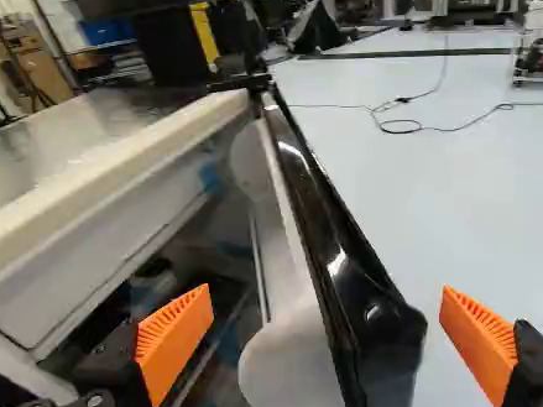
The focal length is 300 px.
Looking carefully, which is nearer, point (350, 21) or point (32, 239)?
point (32, 239)

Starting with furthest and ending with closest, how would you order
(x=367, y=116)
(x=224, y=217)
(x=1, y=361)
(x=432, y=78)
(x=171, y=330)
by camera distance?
(x=432, y=78) → (x=367, y=116) → (x=224, y=217) → (x=1, y=361) → (x=171, y=330)

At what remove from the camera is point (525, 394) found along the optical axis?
88 millimetres

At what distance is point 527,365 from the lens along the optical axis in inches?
3.62

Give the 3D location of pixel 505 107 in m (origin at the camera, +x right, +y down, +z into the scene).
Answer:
(1.819, -0.767, 2.067)

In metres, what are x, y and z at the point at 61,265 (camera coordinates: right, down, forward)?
(-0.201, 0.062, 0.324)

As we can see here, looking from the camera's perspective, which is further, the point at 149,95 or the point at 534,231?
the point at 534,231

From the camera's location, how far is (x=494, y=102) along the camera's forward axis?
218.2 centimetres

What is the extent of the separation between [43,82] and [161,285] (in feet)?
16.972

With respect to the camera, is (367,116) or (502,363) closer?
(502,363)

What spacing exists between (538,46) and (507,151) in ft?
4.350

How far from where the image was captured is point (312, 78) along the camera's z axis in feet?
12.551

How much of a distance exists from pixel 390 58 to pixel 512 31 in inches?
81.24

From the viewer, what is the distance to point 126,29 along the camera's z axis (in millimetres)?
4615

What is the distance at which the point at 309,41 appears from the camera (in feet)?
16.681

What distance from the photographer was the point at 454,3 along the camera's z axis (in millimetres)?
5030

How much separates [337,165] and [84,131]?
62.70 inches

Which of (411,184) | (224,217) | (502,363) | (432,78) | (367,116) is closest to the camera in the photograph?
(502,363)

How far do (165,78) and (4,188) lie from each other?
14.356ft

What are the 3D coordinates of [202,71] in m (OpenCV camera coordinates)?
(-0.837, -1.661, 4.113)

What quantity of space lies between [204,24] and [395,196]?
4155 mm

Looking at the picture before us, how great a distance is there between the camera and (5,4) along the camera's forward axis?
4474mm

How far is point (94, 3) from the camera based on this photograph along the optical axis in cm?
384.7
